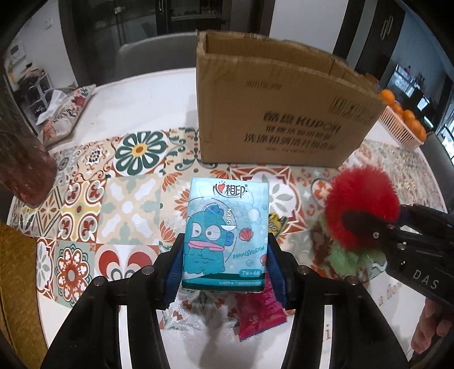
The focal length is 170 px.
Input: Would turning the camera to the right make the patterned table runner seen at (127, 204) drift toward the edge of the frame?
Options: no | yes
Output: yes
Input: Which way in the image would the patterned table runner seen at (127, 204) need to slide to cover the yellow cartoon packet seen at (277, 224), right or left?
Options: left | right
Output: right
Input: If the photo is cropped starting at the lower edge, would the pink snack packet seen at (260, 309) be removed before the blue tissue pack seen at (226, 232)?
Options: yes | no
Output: yes
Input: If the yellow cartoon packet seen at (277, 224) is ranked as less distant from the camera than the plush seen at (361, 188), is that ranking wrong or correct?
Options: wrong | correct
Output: wrong
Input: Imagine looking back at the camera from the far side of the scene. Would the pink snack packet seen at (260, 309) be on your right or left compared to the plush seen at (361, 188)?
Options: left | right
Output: right
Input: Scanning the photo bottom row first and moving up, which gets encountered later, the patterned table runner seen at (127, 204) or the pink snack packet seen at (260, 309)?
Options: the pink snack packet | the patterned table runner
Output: the patterned table runner
